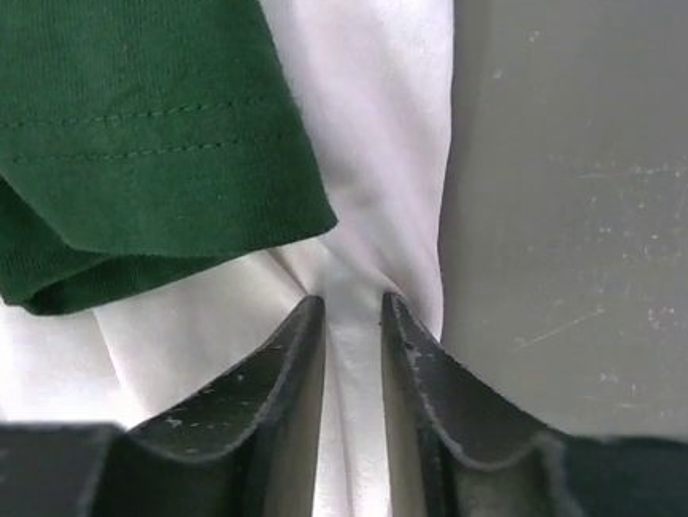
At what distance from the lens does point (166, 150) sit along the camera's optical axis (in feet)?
0.328

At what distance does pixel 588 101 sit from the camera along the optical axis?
130 millimetres

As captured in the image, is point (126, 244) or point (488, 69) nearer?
point (126, 244)

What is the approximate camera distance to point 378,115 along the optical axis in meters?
0.122

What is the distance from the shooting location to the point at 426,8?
0.119 metres

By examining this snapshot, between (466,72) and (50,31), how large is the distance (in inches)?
3.21

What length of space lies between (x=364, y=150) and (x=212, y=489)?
0.088 metres

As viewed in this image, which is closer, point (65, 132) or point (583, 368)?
point (65, 132)

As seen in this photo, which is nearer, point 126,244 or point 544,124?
point 126,244

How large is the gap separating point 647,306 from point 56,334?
5.35 inches

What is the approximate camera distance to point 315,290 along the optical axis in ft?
0.445

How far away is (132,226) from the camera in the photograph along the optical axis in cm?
10.6

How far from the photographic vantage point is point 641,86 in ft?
0.418

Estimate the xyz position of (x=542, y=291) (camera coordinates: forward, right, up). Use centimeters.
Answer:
(14.4, 4.6, -0.8)

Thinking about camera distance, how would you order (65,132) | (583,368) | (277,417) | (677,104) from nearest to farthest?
(277,417), (65,132), (677,104), (583,368)

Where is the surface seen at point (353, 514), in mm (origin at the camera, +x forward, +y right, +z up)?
(163, 3, -65)

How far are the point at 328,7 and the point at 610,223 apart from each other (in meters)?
0.077

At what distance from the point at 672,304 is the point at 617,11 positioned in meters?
0.066

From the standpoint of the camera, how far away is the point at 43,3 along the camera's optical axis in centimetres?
9.8

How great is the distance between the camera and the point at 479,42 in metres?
0.131

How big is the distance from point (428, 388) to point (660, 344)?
3.18 inches

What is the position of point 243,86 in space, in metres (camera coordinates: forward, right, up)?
(0.100, -0.016, 0.028)

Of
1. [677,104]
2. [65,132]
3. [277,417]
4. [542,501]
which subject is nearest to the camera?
[542,501]
